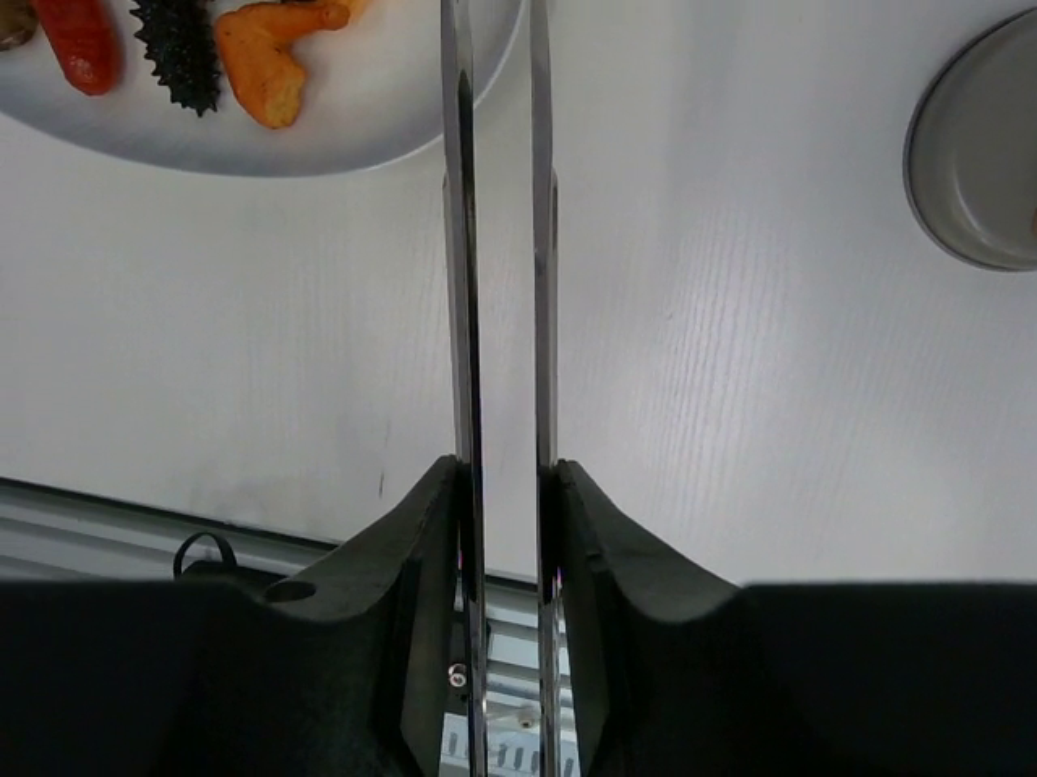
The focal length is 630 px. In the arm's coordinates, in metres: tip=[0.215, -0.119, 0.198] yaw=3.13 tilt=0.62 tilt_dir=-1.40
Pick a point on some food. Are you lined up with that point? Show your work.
Food: at (174, 31)
Going straight down, the gripper lands at: (563, 338)
Offset right in the image ≈ -0.182 m
Offset up in the image ≈ 0.142 m
Image right, in the arm's axes = (cos(yaw), sin(yaw)) = (cos(3.13), sin(3.13)) = (-1.000, 0.012)
Image up, in the arm's axes = (-sin(yaw), cos(yaw)) = (-0.012, -1.000)
Move = offset right * image right + offset up * image up = -0.182 * (-1.000, 0.012) + 0.142 * (-0.012, -1.000) = (0.180, -0.144) m
New position = tip + move = (0.215, -0.119) + (0.180, -0.144) = (0.395, -0.263) m
Distance to move = sqrt(0.180^2 + (-0.144)^2) = 0.231 m
Lined up (within 0.02 m)? 0.231 >= 0.02, so no
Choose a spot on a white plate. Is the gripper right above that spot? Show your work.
White plate: at (373, 112)
Going straight down, the gripper lands at: (563, 338)
Offset right in the image ≈ -0.094 m
Offset up in the image ≈ 0.109 m
Image right, in the arm's axes = (cos(yaw), sin(yaw)) = (cos(3.13), sin(3.13)) = (-1.000, 0.012)
Image up, in the arm's axes = (-sin(yaw), cos(yaw)) = (-0.012, -1.000)
Move = offset right * image right + offset up * image up = -0.094 * (-1.000, 0.012) + 0.109 * (-0.012, -1.000) = (0.093, -0.110) m
New position = tip + move = (0.215, -0.119) + (0.093, -0.110) = (0.308, -0.229) m
Distance to move = sqrt(0.093^2 + (-0.110)^2) = 0.144 m
Lined up (within 0.02 m)? 0.144 >= 0.02, so no
